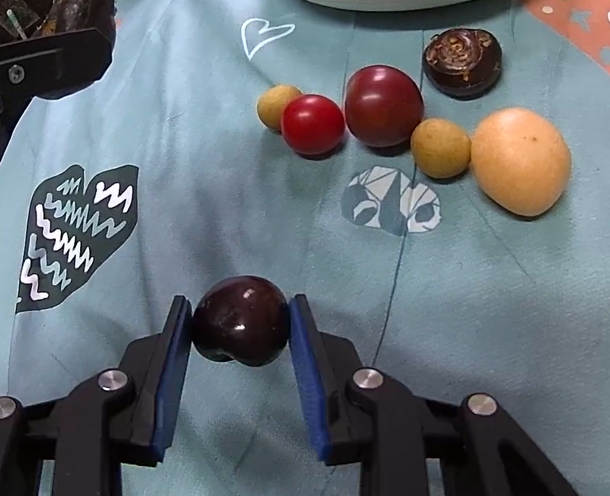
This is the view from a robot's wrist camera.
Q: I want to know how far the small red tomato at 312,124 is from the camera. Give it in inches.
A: 7.1
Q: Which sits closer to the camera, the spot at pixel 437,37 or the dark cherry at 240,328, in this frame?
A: dark cherry at 240,328
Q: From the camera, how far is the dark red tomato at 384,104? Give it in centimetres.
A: 15.8
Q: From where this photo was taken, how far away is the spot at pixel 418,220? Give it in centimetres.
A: 16.7
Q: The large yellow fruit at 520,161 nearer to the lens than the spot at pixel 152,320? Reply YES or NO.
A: YES
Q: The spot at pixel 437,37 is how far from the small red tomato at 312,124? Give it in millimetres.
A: 84
